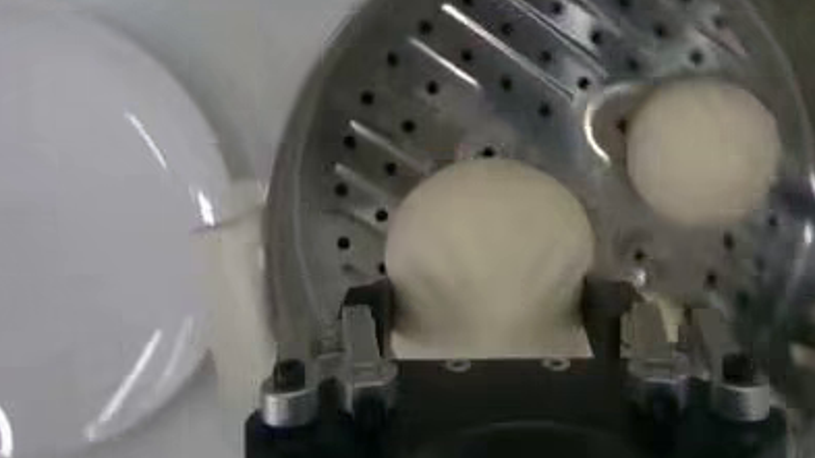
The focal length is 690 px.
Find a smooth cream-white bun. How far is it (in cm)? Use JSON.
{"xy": [706, 141], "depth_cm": 33.1}
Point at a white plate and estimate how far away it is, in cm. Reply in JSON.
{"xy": [1, 137], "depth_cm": 45.0}
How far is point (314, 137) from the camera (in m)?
0.337
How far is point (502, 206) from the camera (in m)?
0.219
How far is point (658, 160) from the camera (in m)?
0.339
